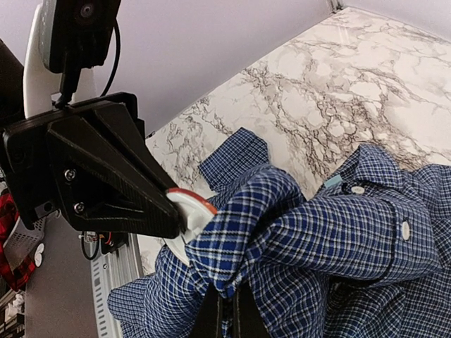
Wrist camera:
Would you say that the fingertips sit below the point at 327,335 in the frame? No.
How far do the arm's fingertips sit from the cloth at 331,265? 0.056m.
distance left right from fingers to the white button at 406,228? Right: 0.129m.
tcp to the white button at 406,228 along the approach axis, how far 0.037m.
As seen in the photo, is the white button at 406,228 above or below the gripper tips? Above.
